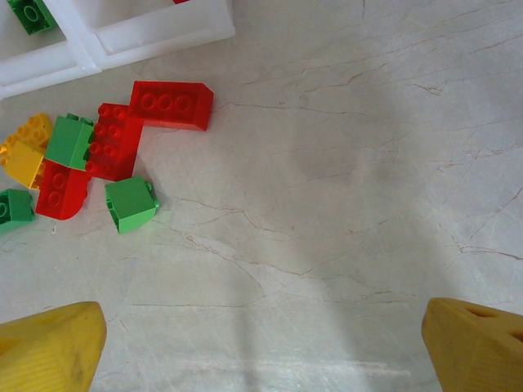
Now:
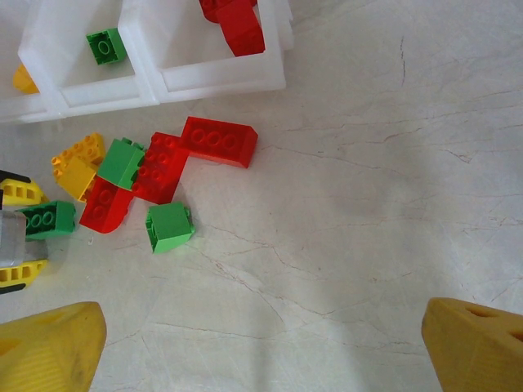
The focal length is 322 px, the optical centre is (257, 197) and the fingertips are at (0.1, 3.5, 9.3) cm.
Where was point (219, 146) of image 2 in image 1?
[171, 110]
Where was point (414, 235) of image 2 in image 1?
[388, 180]
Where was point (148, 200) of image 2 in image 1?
[105, 178]
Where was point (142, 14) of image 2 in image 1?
out of view
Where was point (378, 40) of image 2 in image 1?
out of view
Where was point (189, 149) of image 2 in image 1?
[141, 118]
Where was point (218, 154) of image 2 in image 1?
[172, 119]
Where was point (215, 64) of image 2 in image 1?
[153, 17]
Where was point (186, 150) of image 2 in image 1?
[138, 119]
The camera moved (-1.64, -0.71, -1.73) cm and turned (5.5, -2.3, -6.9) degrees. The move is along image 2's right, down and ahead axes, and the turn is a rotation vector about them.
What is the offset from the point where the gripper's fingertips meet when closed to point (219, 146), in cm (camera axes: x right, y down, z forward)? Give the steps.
Same point in image 1: (171, 110)
Lens distortion: small
Corrected for the turn = (171, 110) rotated by (-5.5, 2.3, 6.9) degrees = (195, 134)
Disparity in x = 195 - 219 = -24 px
Pixels from centre = 195 - 257 = -62 px
Depth = (focal length · move right - pixels from centre · move ahead) / disparity = (322 · (-1.64) - (-62) · (-1.73)) / (-24) = (-528.08 - 107.26) / (-24) = -635.34 / (-24) = 26.5 cm
Right of the camera = (x - centre x) · depth / focal length = (219 - 257) · 26.5 / 322 = -3.1 cm
Down from the camera = (y - centre y) · depth / focal length = (146 - 197) · 26.5 / 322 = -4.2 cm
Offset = (right, down, depth) - fingertips = (-3.1, -4.2, 26.5) - (0.1, 3.5, 9.3) = (-3.2, -7.7, 17.2) cm
Between the fingers? no
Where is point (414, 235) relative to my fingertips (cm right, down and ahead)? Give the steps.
Same point in image 1: (388, 180)
Lens distortion: small, but there's too little parallax to triangulate reliably
Depth by eye ≈ 22.2 cm
Right of the camera = (x - centre x) · depth / focal length = (414 - 257) · 22.2 / 322 = 10.8 cm
Down from the camera = (y - centre y) · depth / focal length = (235 - 197) · 22.2 / 322 = 2.6 cm
Offset = (right, down, depth) - fingertips = (10.8, 2.6, 22.2) - (0.1, 3.5, 9.3) = (10.7, -0.9, 12.9) cm
Between the fingers? no
